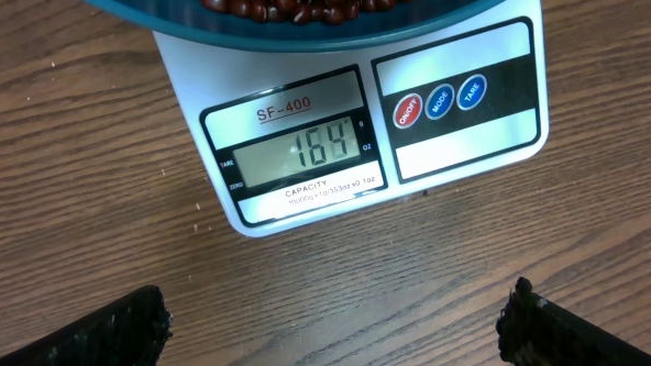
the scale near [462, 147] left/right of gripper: right
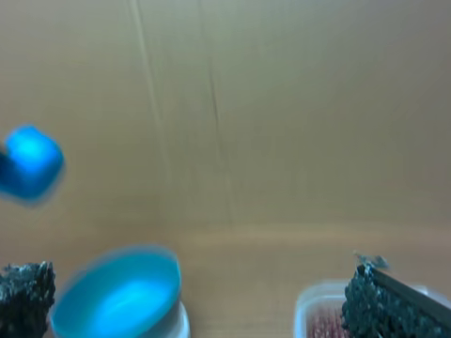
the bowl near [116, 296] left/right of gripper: left
